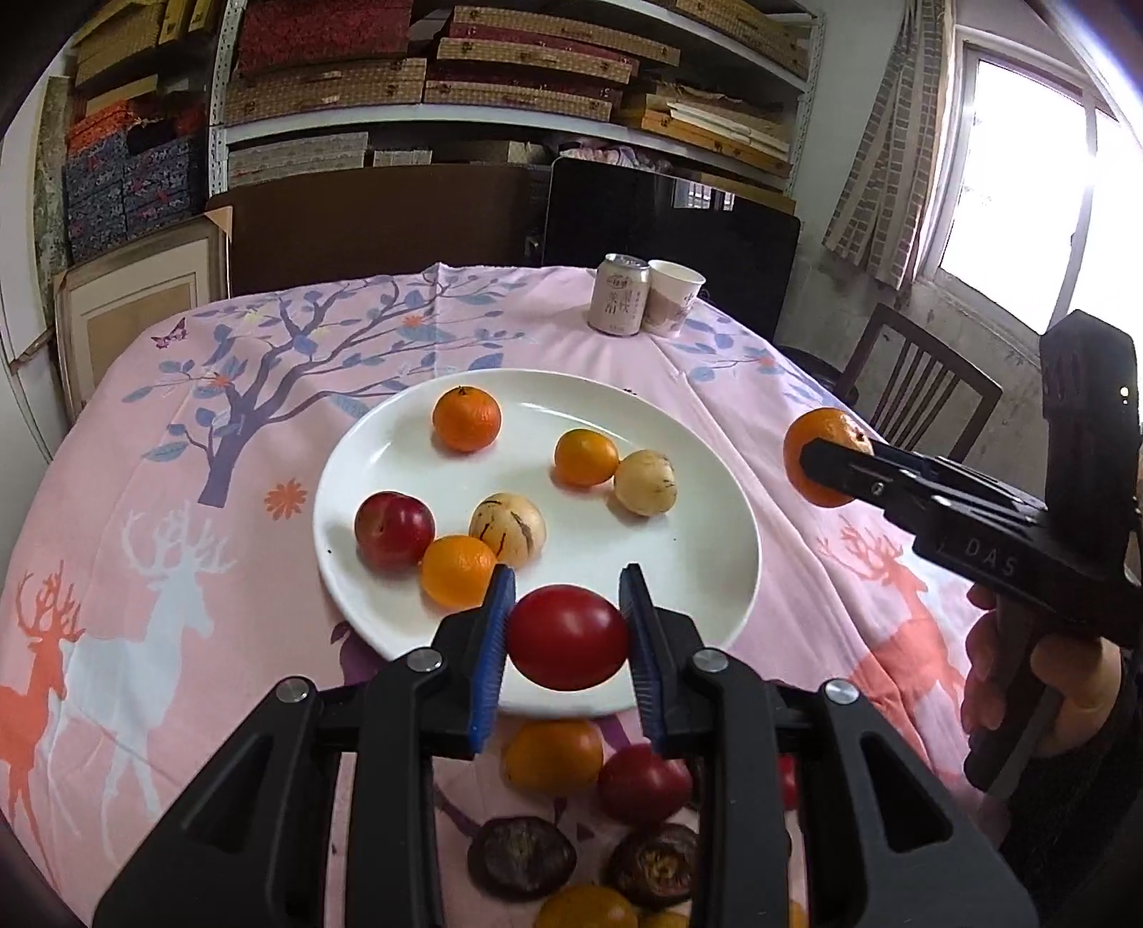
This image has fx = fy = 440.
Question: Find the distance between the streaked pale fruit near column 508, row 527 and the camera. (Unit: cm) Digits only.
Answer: 21.5

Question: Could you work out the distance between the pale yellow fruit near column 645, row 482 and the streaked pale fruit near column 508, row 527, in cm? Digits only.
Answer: 9.0

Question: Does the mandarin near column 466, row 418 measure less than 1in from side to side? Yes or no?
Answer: No

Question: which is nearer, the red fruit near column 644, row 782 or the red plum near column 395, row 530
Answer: red fruit

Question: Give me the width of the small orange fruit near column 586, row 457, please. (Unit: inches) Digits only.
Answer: 1.6

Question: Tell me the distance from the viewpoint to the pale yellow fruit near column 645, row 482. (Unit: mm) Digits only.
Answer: 258

